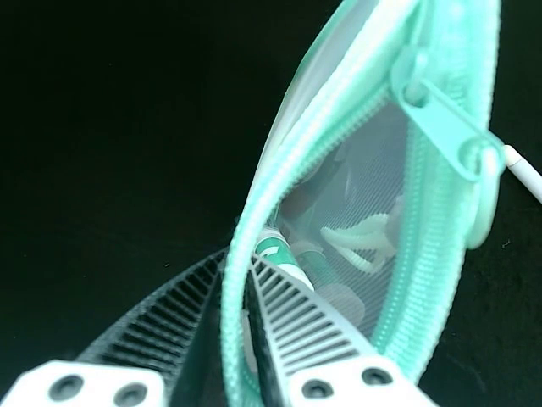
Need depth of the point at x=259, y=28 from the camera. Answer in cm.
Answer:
22.7 centimetres.
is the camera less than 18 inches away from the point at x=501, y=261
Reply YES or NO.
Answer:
YES.
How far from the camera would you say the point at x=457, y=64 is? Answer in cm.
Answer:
9.0 centimetres, roughly.
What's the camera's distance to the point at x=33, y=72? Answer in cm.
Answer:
It's roughly 23.1 centimetres from the lens.
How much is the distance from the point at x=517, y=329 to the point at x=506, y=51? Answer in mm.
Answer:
Looks like 172 millimetres.
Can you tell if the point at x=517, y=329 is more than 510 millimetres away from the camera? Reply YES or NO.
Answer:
NO.
